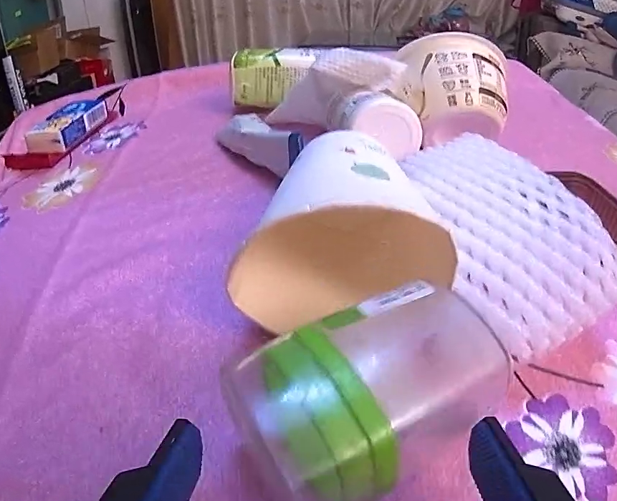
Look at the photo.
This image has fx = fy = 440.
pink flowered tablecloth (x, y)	(48, 347)
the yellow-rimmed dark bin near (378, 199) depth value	yellow-rimmed dark bin not found
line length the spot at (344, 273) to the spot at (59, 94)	211.3 cm
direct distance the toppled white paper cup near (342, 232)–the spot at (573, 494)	12.0 cm
